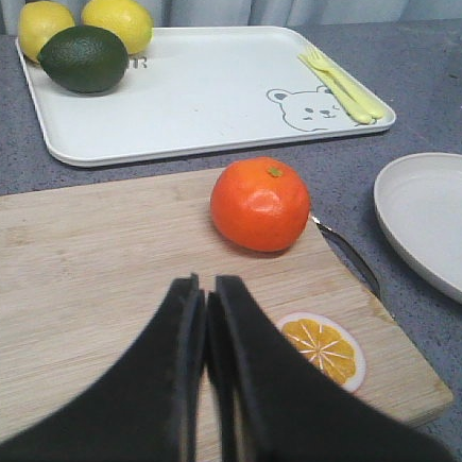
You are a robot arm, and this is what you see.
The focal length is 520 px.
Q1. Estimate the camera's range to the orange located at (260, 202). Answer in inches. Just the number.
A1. 13.6

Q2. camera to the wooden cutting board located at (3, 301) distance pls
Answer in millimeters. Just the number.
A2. 313

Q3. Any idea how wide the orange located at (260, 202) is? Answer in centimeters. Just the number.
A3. 6.8

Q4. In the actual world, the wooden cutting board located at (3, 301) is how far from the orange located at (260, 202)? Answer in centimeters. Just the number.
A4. 17.1

